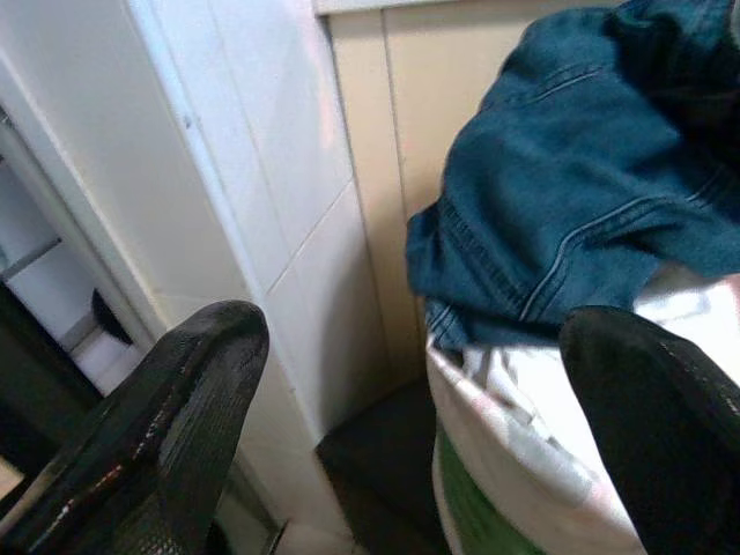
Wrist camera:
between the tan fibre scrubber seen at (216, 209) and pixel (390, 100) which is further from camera I don't see the tan fibre scrubber anywhere in the frame.
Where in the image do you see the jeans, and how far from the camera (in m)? (577, 197), 0.254 m
